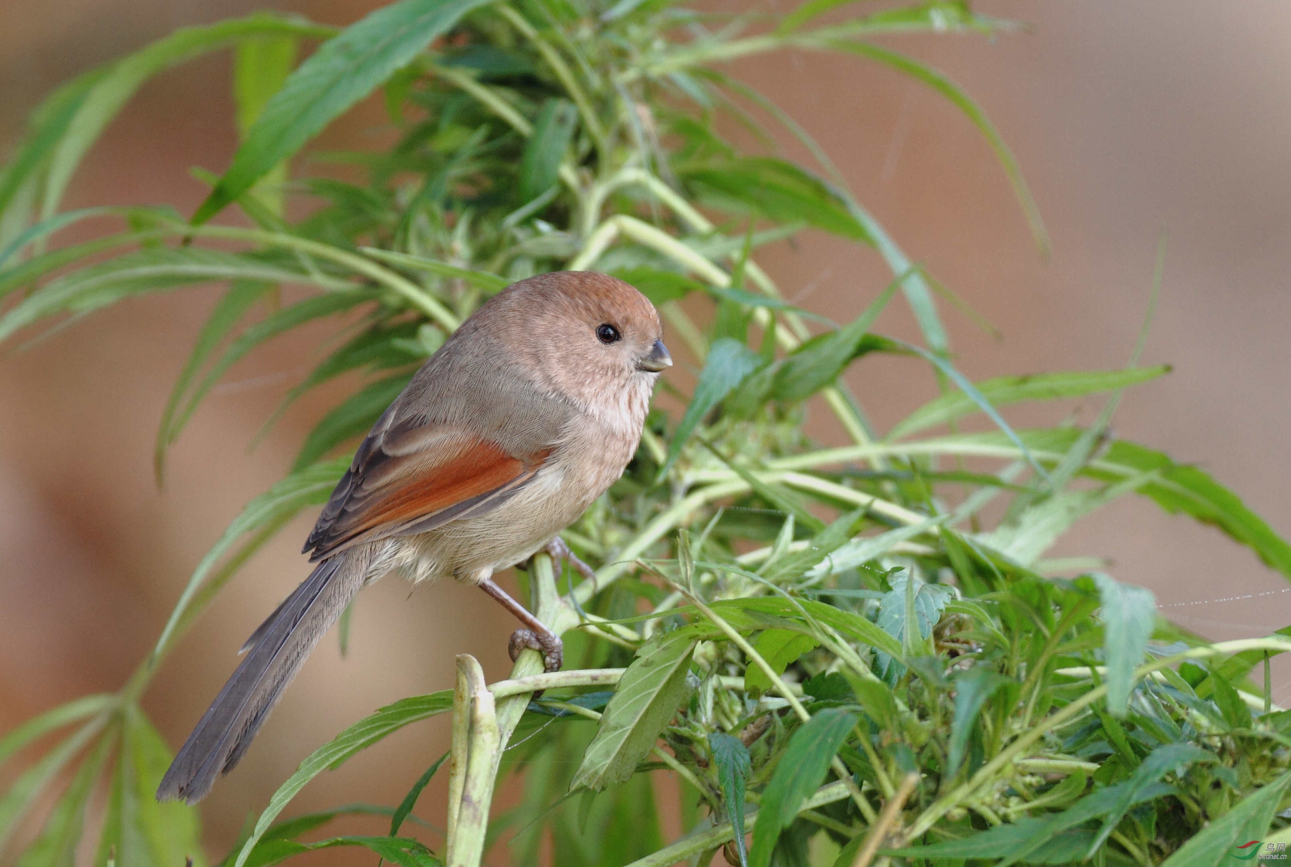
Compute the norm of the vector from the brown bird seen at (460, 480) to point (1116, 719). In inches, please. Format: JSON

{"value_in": 4.3}

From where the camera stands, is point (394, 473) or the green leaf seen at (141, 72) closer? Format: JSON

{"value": "point (394, 473)"}

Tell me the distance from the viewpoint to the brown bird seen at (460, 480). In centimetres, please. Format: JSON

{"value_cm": 21.8}

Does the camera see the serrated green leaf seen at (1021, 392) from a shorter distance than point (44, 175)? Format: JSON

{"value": true}

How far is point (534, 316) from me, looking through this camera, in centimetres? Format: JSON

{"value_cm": 22.3}

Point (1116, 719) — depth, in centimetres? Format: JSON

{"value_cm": 14.7}

